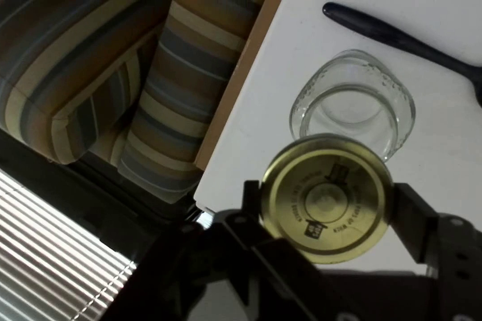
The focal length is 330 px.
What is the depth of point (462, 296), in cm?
7.7
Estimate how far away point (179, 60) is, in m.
0.444
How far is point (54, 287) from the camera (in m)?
0.724
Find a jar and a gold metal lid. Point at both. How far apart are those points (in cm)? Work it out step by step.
Jar: at (355, 101), depth ≈ 19.5 cm
Gold metal lid: at (327, 188), depth ≈ 15.6 cm
Gap across the image ≈ 5.4 cm
Depth gap = 19.5 − 15.6 = 3.9 cm
Straight-line distance = √(gap across the image² + depth gap²) = √(5.4² + 3.9²) = 6.7 cm
